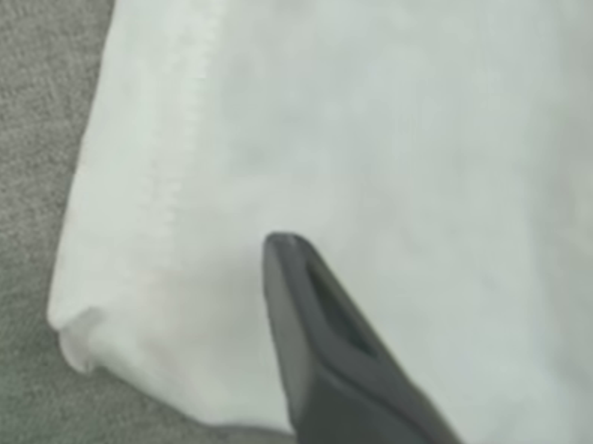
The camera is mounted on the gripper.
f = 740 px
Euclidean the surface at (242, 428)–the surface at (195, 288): 2 cm
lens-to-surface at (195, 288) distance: 12 cm
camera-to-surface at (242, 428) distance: 12 cm
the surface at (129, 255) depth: 12 cm
